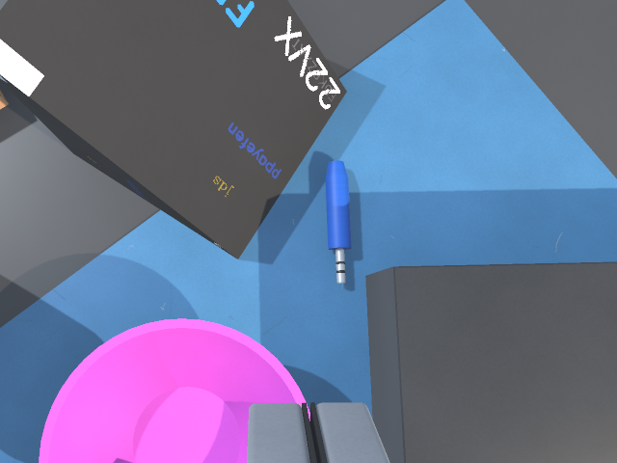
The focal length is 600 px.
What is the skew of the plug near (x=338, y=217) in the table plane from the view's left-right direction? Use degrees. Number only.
88

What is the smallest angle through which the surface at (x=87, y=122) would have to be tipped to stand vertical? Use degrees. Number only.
40

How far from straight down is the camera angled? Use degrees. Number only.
11

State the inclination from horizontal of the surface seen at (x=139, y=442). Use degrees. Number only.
0

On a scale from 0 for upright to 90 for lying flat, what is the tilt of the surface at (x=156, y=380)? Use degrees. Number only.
41

